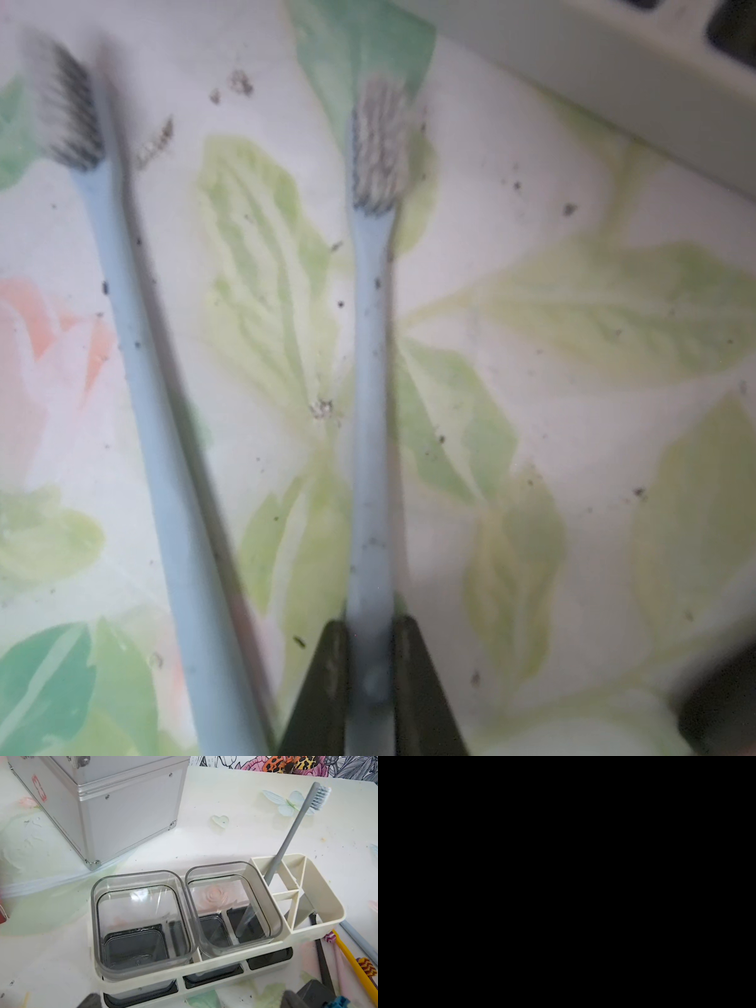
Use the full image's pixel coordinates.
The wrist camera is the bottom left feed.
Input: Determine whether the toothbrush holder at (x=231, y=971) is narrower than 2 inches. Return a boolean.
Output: False
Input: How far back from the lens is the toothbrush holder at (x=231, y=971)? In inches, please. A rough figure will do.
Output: ~11 inches.
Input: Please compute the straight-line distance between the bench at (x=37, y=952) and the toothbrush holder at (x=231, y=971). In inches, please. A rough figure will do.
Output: ~8 inches.
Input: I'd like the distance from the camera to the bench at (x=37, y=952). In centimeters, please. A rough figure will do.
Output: ~27 centimeters.
